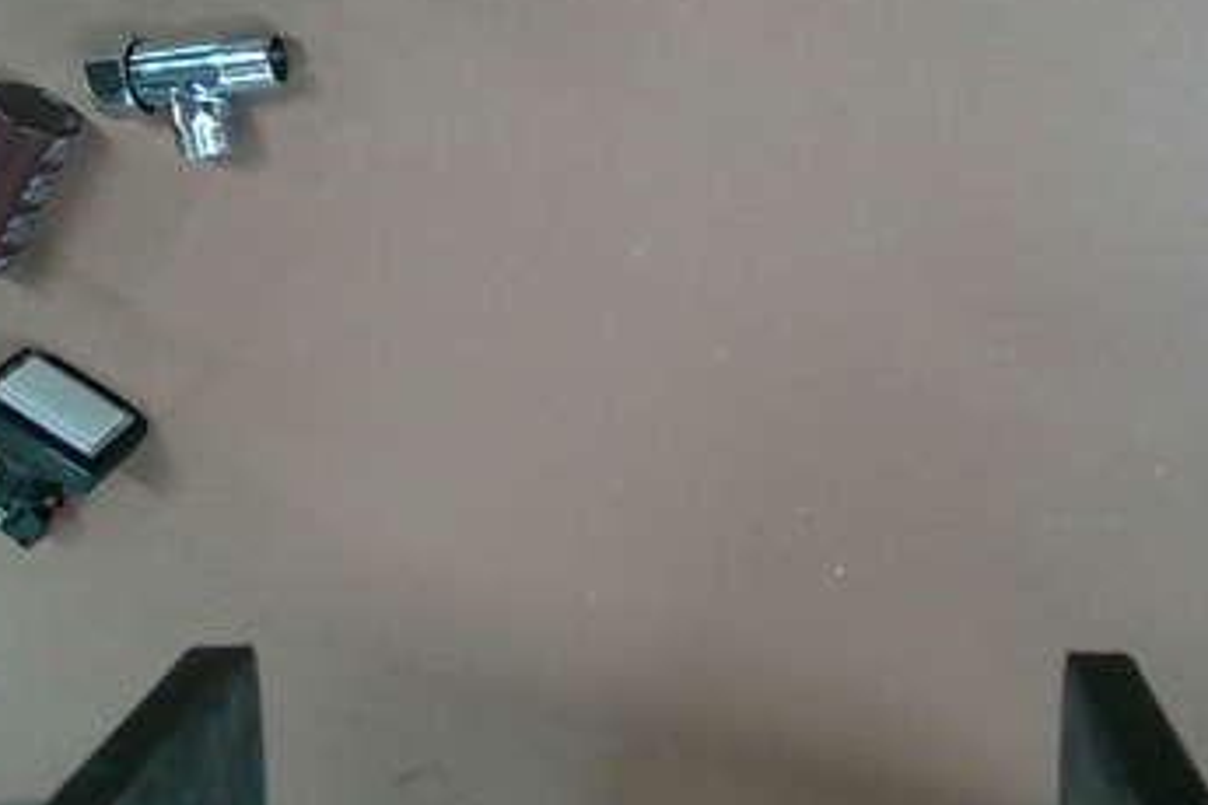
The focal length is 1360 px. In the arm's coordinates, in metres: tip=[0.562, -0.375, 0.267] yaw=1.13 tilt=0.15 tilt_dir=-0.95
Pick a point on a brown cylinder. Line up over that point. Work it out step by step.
Brown cylinder: pixel (15, 145)
Going straight down, the gripper lands at: (776, 223)
Offset right in the image ~ -0.237 m
Offset up in the image ~ 0.031 m
Image right, in the arm's axes = (cos(yaw), sin(yaw)) = (cos(1.13), sin(1.13)) = (0.427, 0.904)
Image up, in the arm's axes = (-sin(yaw), cos(yaw)) = (-0.904, 0.427)
Move = offset right * image right + offset up * image up = -0.237 * (0.427, 0.904) + 0.031 * (-0.904, 0.427) = (-0.129, -0.201) m
Target = tip + move = (0.562, -0.375) + (-0.129, -0.201) = (0.433, -0.576) m
Distance to move = sqrt((-0.129)**2 + (-0.201)**2) = 0.239 m
Lined up already (within 0.02 m)? 0.239 >= 0.02, so no
